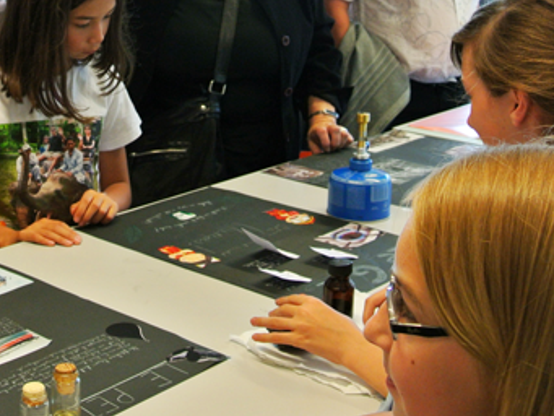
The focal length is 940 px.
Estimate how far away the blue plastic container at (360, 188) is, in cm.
188.6
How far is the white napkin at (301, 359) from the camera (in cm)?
129.3
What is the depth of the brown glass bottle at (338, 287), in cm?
142.6
